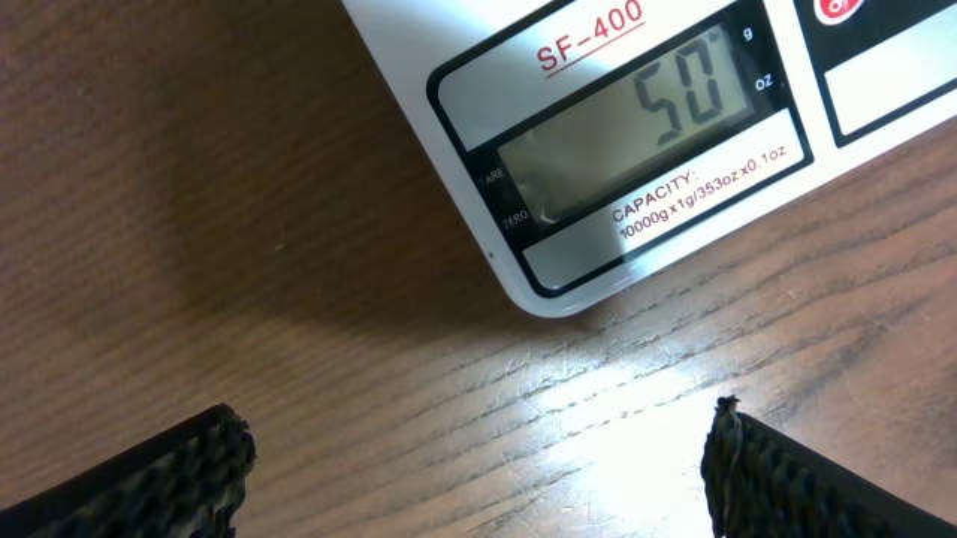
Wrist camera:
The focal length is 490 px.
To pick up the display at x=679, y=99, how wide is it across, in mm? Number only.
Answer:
20
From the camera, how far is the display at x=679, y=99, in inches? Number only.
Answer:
4
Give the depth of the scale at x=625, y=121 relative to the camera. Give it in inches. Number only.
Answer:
4
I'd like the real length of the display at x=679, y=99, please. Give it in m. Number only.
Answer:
0.05
